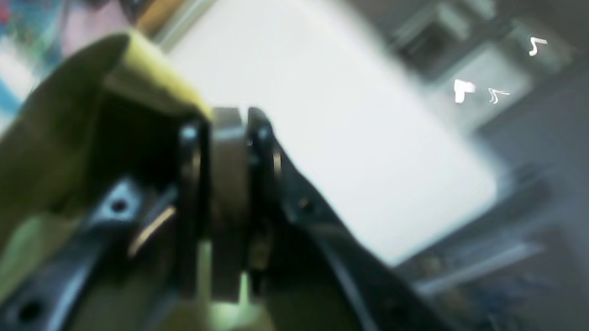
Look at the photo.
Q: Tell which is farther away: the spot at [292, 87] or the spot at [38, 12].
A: Of the spot at [292, 87] and the spot at [38, 12], the more remote from the camera is the spot at [38, 12].
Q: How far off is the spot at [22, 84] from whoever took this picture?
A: The estimated depth of the spot at [22, 84] from the camera is 68.4 centimetres.
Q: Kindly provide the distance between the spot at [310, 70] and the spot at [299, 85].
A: The spot at [310, 70] and the spot at [299, 85] sit about 2.1 centimetres from each other.
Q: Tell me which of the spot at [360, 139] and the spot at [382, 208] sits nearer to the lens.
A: Weighing the spot at [360, 139] against the spot at [382, 208] for camera distance, the nearer is the spot at [360, 139].
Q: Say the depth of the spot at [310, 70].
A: The camera sees the spot at [310, 70] at a depth of 55.2 centimetres.
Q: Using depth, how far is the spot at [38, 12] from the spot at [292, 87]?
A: A string stretched from the spot at [38, 12] to the spot at [292, 87] would measure 63.3 centimetres.
